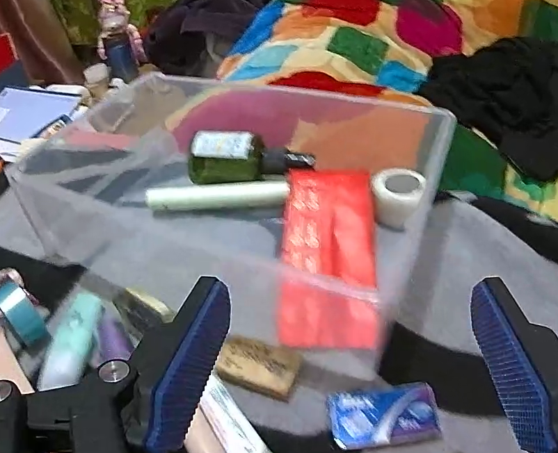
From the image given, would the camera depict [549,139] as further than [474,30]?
No

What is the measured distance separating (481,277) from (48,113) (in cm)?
92.8

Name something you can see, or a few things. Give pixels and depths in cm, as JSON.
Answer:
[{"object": "colourful bed", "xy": [494, 8], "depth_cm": 67.2}, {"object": "bottle", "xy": [226, 157], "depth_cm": 30.5}, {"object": "box", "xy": [91, 142], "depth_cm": 30.9}]

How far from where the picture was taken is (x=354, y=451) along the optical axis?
0.572ft

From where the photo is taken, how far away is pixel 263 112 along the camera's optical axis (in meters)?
0.32

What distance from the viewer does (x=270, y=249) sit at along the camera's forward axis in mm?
281

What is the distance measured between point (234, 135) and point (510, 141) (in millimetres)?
405

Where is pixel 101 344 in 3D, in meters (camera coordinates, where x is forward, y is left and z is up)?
(0.213, 0.096, -0.065)

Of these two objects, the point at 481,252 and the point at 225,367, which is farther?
the point at 481,252

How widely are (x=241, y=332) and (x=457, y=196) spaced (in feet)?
0.58

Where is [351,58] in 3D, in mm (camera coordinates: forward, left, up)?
(672, -117, 279)

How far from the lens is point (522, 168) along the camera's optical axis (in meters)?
0.49

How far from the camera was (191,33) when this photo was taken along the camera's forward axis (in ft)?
3.12

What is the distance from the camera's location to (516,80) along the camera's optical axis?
55.4 centimetres

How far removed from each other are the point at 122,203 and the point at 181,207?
6.4 centimetres

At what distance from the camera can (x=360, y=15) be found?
72.0cm

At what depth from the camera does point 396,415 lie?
17.9 cm
